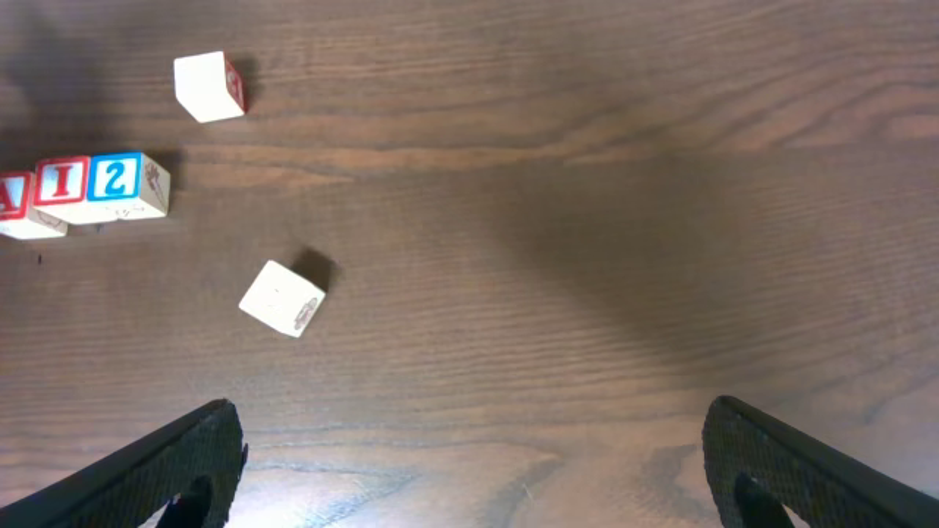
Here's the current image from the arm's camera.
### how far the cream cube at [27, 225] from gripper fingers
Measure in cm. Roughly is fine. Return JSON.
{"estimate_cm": 32}

